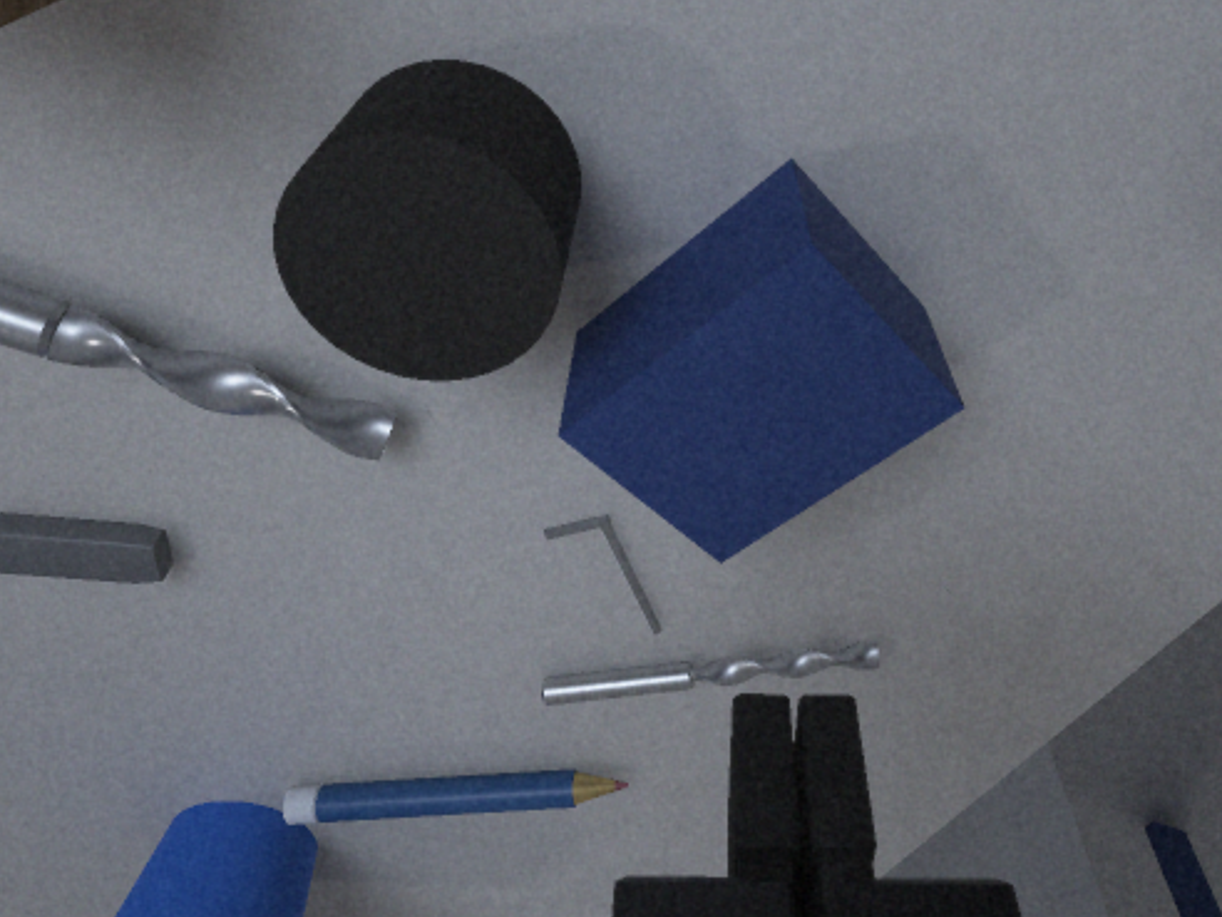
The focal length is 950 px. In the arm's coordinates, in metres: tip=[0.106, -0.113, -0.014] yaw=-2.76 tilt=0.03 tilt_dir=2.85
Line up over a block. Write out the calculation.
Block: pixel (756, 369)
Spot straight below the gripper: (751, 382)
Gap right in the image ≈ 0.001 m
Gap up in the image ≈ 0.003 m
Image right, in the arm's axes = (cos(yaw), sin(yaw)) = (cos(-2.76), sin(-2.76)) = (-0.928, -0.372)
Image up, in the arm's axes = (-sin(yaw), cos(yaw)) = (0.372, -0.928)
Move = gap right × image right + gap up × image up = 0.001 × (-0.928, -0.372) + 0.003 × (0.372, -0.928) = (0.000, -0.003) m
Goal = tip + move = (0.106, -0.113) + (0.000, -0.003) = (0.106, -0.116) m
Length of the move = √(0.000² + (-0.003)²) = 0.003 m
Lined up before moving (within 0.02 m)? 0.003 < 0.02, so yes
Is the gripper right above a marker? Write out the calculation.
Marker: pixel (443, 796)
Spot straight below the gripper: (751, 382)
Gap right in the image ≈ -0.086 m
Gap up in the image ≈ -0.178 m
Image right, in the arm's axes = (cos(yaw), sin(yaw)) = (cos(-2.76), sin(-2.76)) = (-0.928, -0.372)
Image up, in the arm's axes = (-sin(yaw), cos(yaw)) = (0.372, -0.928)
Move = gap right × image right + gap up × image up = -0.086 × (-0.928, -0.372) + (-0.178) × (0.372, -0.928) = (0.014, 0.197) m
Goal = tip + move = (0.106, -0.113) + (0.014, 0.197) = (0.120, 0.084) m
Length of the move = √(0.014² + 0.197²) = 0.197 m
Lined up (within 0.02 m)? 0.197 ≥ 0.02, so no
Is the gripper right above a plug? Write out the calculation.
Plug: pixel (58, 547)
Spot straight below the gripper: (751, 382)
Gap right in the image ≈ -0.163 m
Gap up in the image ≈ -0.070 m
Image right, in the arm's axes = (cos(yaw), sin(yaw)) = (cos(-2.76), sin(-2.76)) = (-0.928, -0.372)
Image up, in the arm's axes = (-sin(yaw), cos(yaw)) = (0.372, -0.928)
Move = gap right × image right + gap up × image up = -0.163 × (-0.928, -0.372) + (-0.070) × (0.372, -0.928) = (0.125, 0.126) m
Goal = tip + move = (0.106, -0.113) + (0.125, 0.126) = (0.231, 0.013) m
Length of the move = √(0.125² + 0.126²) = 0.177 m
Lined up (within 0.02 m)? 0.177 ≥ 0.02, so no
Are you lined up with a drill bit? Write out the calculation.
Drill bit: pixel (709, 672)
Spot straight below the gripper: (751, 382)
Gap right in the image ≈ -0.005 m
Gap up in the image ≈ -0.123 m
Image right, in the arm's axes = (cos(yaw), sin(yaw)) = (cos(-2.76), sin(-2.76)) = (-0.928, -0.372)
Image up, in the arm's axes = (-sin(yaw), cos(yaw)) = (0.372, -0.928)
Move = gap right × image right + gap up × image up = -0.005 × (-0.928, -0.372) + (-0.123) × (0.372, -0.928) = (-0.041, 0.116) m
Goal = tip + move = (0.106, -0.113) + (-0.041, 0.116) = (0.065, 0.003) m
Length of the move = √((-0.041)² + 0.116²) = 0.123 m
Lined up (within 0.02 m)? 0.123 ≥ 0.02, so no
